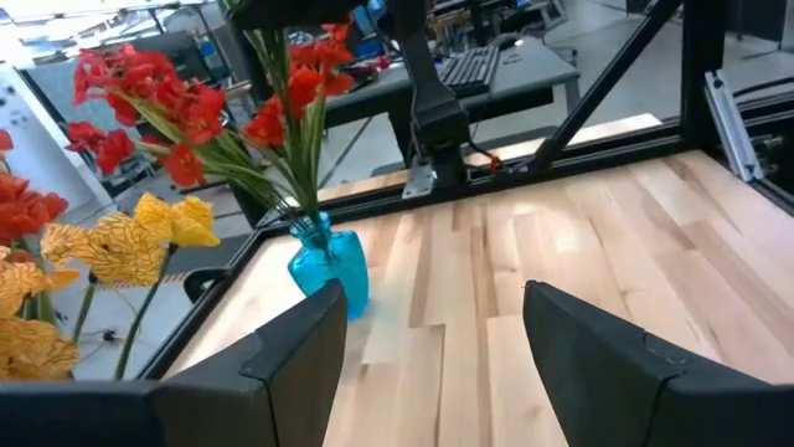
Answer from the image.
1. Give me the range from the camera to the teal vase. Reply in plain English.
The depth is 45 centimetres.
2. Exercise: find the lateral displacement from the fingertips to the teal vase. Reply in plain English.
That's 9 centimetres to the left.
